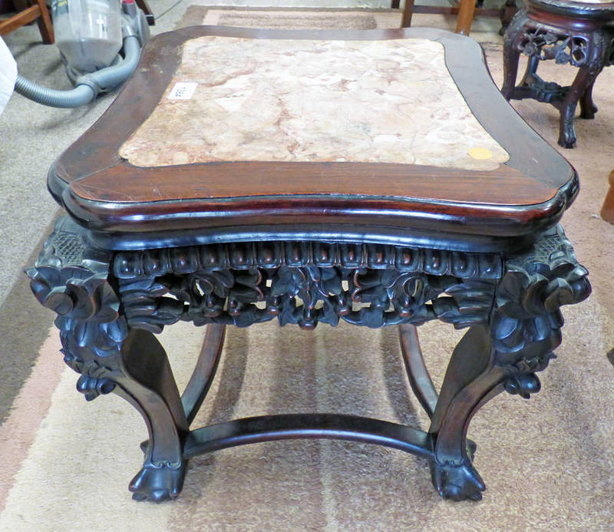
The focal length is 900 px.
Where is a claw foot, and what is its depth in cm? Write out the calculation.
Position in the image: (457, 481)
Opposite edges: (430, 471), (483, 490)
Size in pixels = sqrt((483 - 430)**2 + (490 - 471)**2) = 56 px
Physical size ~ 5.6 cm
Depth = focal length * physical size / size in pixels = 900 * 5.6 / 56 = 90.0 cm
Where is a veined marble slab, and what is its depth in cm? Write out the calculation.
Position in the image: (313, 107)
Opposite edges: (156, 107), (470, 110)
Size in pixels = sqrt((470 - 156)**2 + (110 - 107)**2) = 314 px
Physical size ~ 29.2 cm
Depth = focal length * physical size / size in pixels = 900 * 29.2 / 314 = 83.7 cm
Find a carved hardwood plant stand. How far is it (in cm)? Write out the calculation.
Position in the image: (308, 230)
Opposite edges: (47, 242), (557, 226)
Size in pixels = sqrt((557 - 47)**2 + (242 - 226)**2) = 510 px
Physical size ~ 42.6 cm
Depth = focal length * physical size / size in pixels = 900 * 42.6 / 510 = 75.2 cm
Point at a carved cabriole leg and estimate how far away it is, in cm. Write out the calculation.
Position in the image: (113, 352)
Opposite edges: (53, 235), (179, 488)
Size in pixels = sqrt((179 - 53)**2 + (488 - 235)**2) = 283 px
Physical size ~ 24.0 cm
Depth = focal length * physical size / size in pixels = 900 * 24.0 / 283 = 76.3 cm
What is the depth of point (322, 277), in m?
0.744
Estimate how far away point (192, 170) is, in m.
0.735
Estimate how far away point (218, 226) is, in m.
0.709
